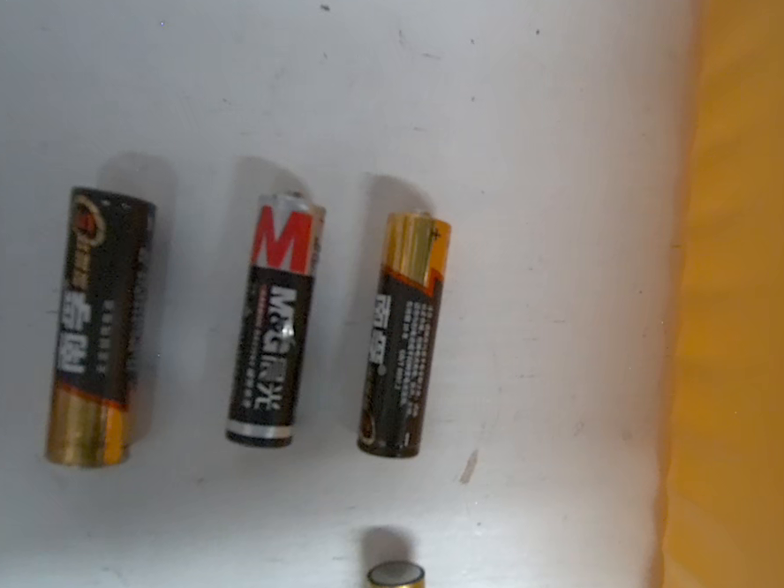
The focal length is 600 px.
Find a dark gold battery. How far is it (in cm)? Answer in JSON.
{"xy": [101, 307], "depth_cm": 10.9}
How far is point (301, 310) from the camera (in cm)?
12.1
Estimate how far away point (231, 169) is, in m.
0.125
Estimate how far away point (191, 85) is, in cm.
12.2
